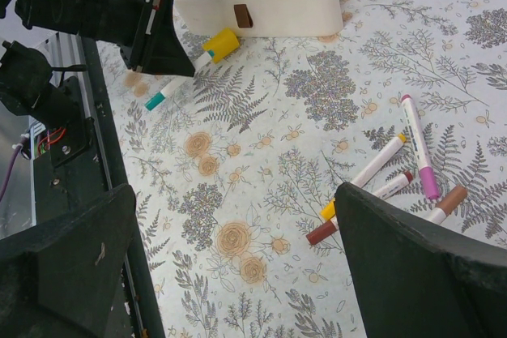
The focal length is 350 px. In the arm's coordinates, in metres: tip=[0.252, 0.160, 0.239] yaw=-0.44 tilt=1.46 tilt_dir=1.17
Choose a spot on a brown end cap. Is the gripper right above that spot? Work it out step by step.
Brown end cap: at (456, 196)
Going straight down, the gripper lands at: (326, 292)
Offset right in the picture ≈ 0.133 m
Offset up in the picture ≈ 0.072 m
Picture right, in the arm's axes = (cos(yaw), sin(yaw)) = (cos(-0.44), sin(-0.44)) = (0.905, -0.426)
Picture up, in the arm's axes = (-sin(yaw), cos(yaw)) = (0.426, 0.905)
Move = offset right · picture right + offset up · picture up = 0.133 · (0.905, -0.426) + 0.072 · (0.426, 0.905) = (0.151, 0.009) m
New position = tip + move = (0.252, 0.160) + (0.151, 0.009) = (0.403, 0.169) m
Length of the move = √(0.151² + 0.009²) = 0.151 m
Lined up (within 0.02 m)? 0.151 ≥ 0.02, so no
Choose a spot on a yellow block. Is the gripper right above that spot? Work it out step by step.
Yellow block: at (222, 44)
Going straight down, the gripper lands at: (326, 292)
Offset right in the picture ≈ -0.102 m
Offset up in the picture ≈ 0.358 m
Picture right, in the arm's axes = (cos(yaw), sin(yaw)) = (cos(-0.44), sin(-0.44)) = (0.905, -0.426)
Picture up, in the arm's axes = (-sin(yaw), cos(yaw)) = (0.426, 0.905)
Move = offset right · picture right + offset up · picture up = -0.102 · (0.905, -0.426) + 0.358 · (0.426, 0.905) = (0.060, 0.367) m
New position = tip + move = (0.252, 0.160) + (0.060, 0.367) = (0.312, 0.527) m
Length of the move = √(0.060² + 0.367²) = 0.372 m
Lined up (within 0.02 m)? 0.372 ≥ 0.02, so no
